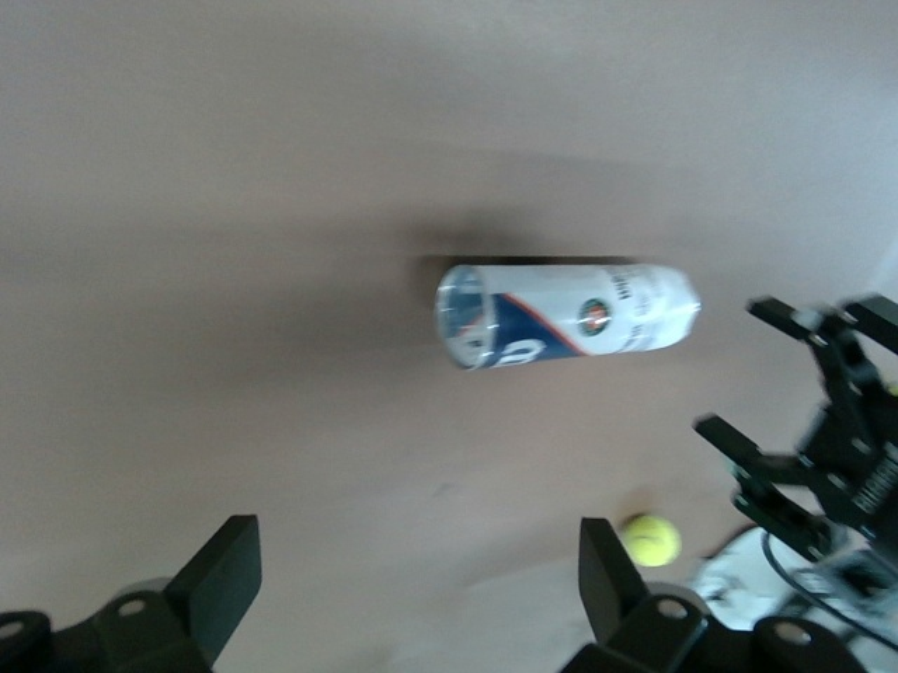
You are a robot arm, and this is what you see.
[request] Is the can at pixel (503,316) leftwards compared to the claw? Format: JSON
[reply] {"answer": false}
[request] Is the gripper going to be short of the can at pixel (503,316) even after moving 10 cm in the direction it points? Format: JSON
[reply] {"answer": true}
